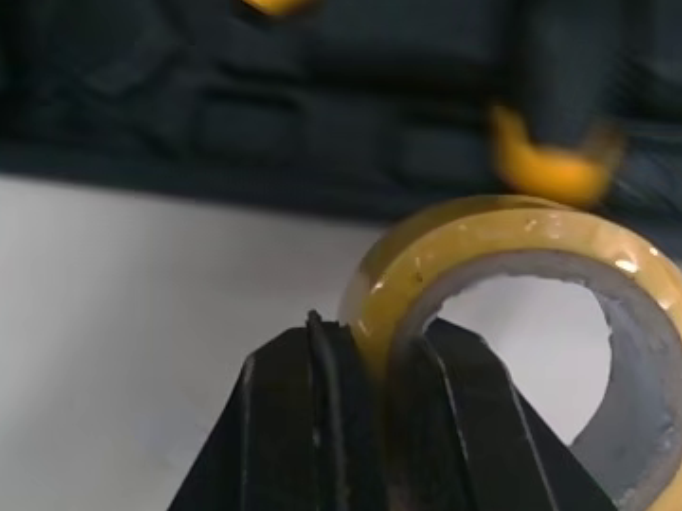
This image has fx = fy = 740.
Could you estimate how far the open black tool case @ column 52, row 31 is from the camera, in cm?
The open black tool case @ column 52, row 31 appears at a camera distance of 16.9 cm.
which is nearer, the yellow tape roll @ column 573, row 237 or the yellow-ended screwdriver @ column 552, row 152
Of the yellow tape roll @ column 573, row 237 and the yellow-ended screwdriver @ column 552, row 152, the shallower in depth is the yellow tape roll.
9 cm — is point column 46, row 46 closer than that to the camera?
no
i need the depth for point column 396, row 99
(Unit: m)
The estimated depth of point column 396, row 99 from the camera is 0.162 m.
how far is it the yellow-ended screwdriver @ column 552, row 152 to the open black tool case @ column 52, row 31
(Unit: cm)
As the crow flies, the yellow-ended screwdriver @ column 552, row 152 to the open black tool case @ column 52, row 31 is 11.5 cm.
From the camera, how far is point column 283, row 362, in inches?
The distance from the camera to point column 283, row 362 is 3.2 in.
